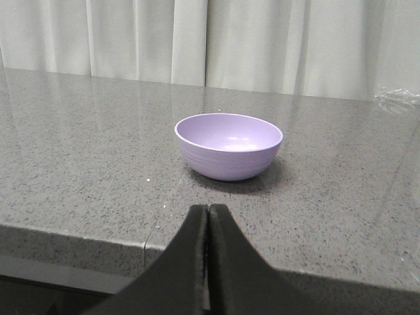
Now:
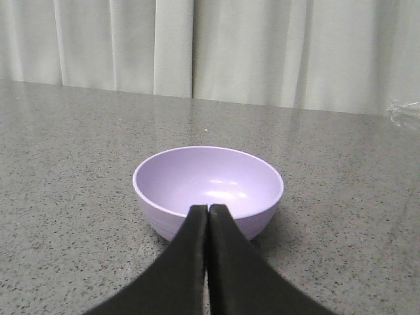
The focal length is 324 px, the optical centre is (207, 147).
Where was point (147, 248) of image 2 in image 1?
[185, 180]
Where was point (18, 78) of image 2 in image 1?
[52, 69]
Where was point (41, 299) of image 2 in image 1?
[118, 204]
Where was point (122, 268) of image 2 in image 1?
[169, 190]
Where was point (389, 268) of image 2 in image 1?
[359, 194]
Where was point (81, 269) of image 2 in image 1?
[141, 190]
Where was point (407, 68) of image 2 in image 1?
[392, 59]
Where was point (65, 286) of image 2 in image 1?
[133, 198]
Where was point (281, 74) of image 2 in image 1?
[283, 65]
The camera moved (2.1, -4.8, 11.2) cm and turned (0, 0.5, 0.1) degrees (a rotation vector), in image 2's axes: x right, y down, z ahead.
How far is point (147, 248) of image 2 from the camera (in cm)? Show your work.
In image 1: (185, 180)
Lens distortion: small
Corrected for the turn = (185, 180) rotated by (0, -0.5, -0.1) degrees = (182, 180)
Disparity in y = 180 - 248 = -68 px
Pixels from centre = 180 - 147 = 33 px
Depth = (focal length · move down - pixels from centre · move ahead) / disparity = (324 · (-4.8) - 33 · 11.2) / (-68) = (-1555.2 - 369.6) / (-68) = -1924.8 / (-68) = 28.3 cm
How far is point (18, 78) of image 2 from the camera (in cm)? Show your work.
In image 1: (52, 69)
Lens distortion: small
Corrected for the turn = (52, 69) rotated by (0, -0.5, -0.1) degrees = (48, 69)
Disparity in x = 48 - 18 = 30 px
Pixels from centre = 48 - 207 = -159 px
Depth = (focal length · move right - pixels from centre · move ahead) / disparity = (324 · 2.1 - (-159) · 11.2) / 30 = (680.4 - (-1780.8)) / 30 = 2461.2 / 30 = 82.0 cm
